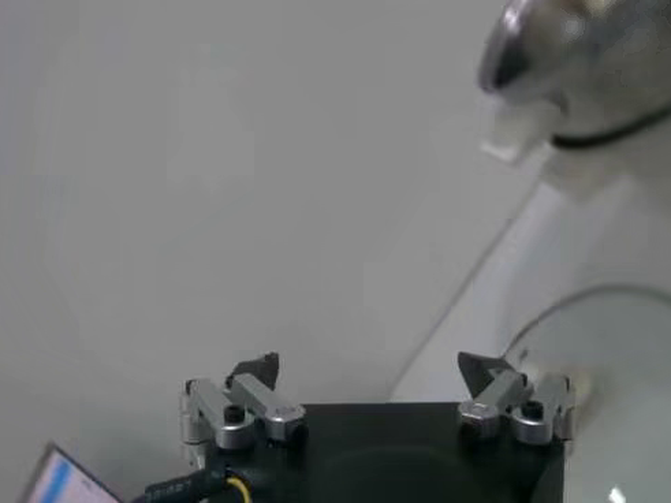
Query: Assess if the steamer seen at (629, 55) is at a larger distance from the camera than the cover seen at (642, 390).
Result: Nope
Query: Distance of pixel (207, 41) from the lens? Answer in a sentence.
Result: The camera is separated from pixel (207, 41) by 0.614 meters.
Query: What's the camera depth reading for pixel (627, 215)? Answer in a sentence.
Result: The distance from the camera to pixel (627, 215) is 0.451 meters.
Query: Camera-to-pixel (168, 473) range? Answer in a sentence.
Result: From where the picture was taken, pixel (168, 473) is about 0.826 meters away.
